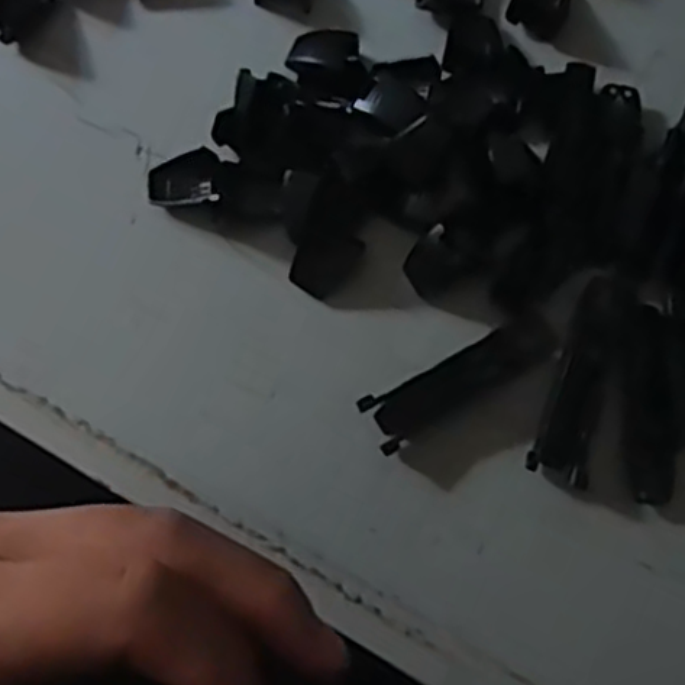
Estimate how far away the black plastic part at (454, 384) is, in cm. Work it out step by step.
Opposite edges: (377, 426), (549, 328)
Physical size ~ 6.2 cm
Apparent size = sqrt((549 - 377)**2 + (426 - 328)**2) = 198 px
Focal length ~ 910 px
Depth = focal length * physical size / apparent size = 910 * 6.2 / 198 = 28.5 cm
